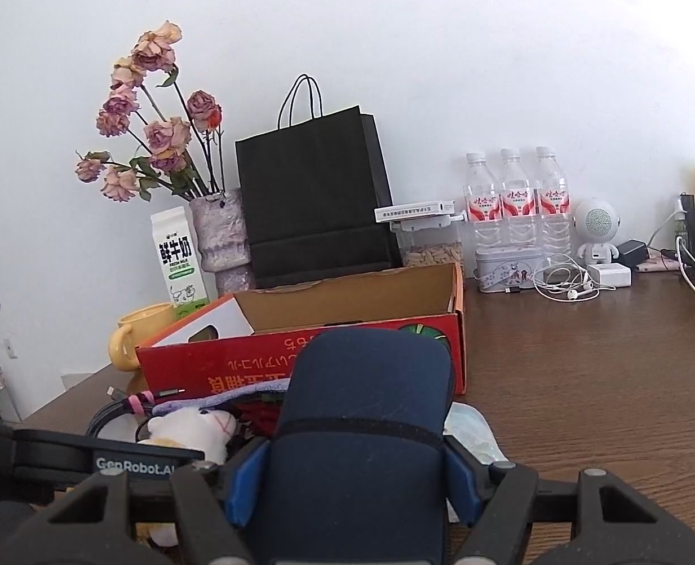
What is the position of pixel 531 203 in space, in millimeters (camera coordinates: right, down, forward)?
(312, -144, 664)

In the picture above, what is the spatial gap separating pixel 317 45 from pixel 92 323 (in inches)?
39.13

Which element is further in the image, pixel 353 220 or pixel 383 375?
pixel 353 220

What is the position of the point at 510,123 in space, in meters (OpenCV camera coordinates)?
(0.292, -0.299, 0.689)

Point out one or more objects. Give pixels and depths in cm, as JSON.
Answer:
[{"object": "navy case", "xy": [365, 424], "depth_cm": 12.3}]

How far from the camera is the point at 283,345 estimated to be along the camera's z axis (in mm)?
355

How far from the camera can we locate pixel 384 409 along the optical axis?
0.423 feet

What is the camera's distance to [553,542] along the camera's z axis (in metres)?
0.16

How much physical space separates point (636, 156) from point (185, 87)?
0.95 meters

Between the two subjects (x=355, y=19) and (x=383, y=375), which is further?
(x=355, y=19)

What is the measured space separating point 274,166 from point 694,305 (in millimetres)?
700

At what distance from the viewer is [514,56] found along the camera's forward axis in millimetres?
656

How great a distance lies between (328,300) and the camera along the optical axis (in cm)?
58.2

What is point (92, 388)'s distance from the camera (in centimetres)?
53.4

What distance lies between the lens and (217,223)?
0.77 meters

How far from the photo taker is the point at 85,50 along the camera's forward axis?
0.92m

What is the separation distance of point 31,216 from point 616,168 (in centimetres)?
161.6
